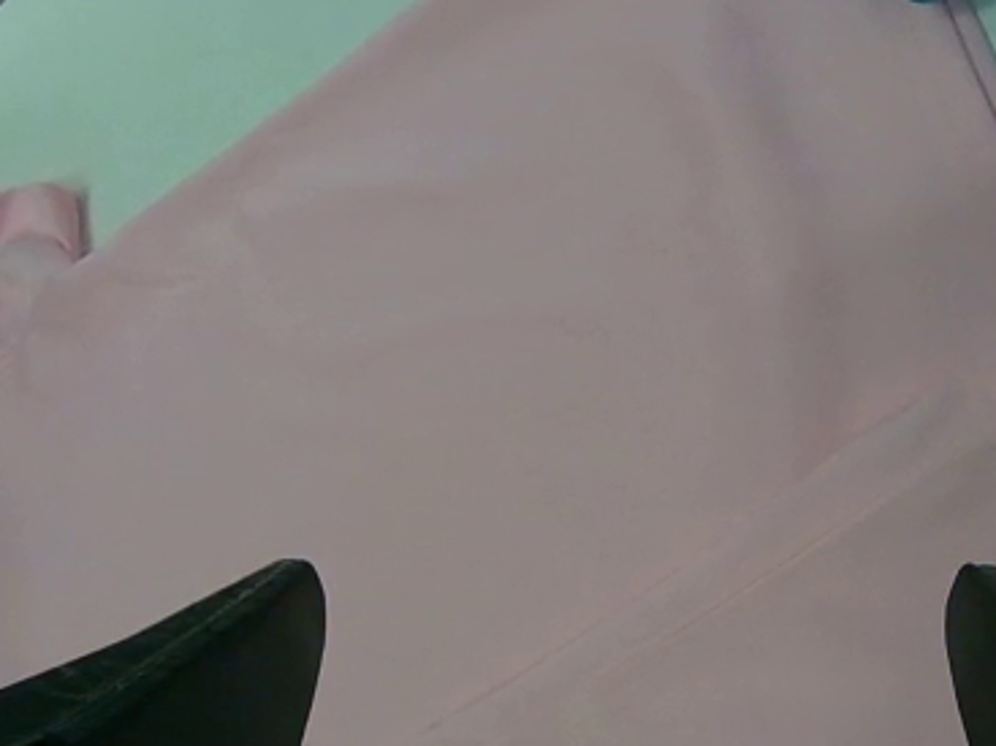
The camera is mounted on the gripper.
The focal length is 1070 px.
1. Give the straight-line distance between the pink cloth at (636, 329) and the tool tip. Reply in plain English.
18.1 cm away.
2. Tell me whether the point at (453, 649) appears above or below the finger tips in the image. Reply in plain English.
In the image, the point at (453, 649) is below the finger tips.
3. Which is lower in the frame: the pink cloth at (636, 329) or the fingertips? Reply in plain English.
The fingertips are lower in the frame.
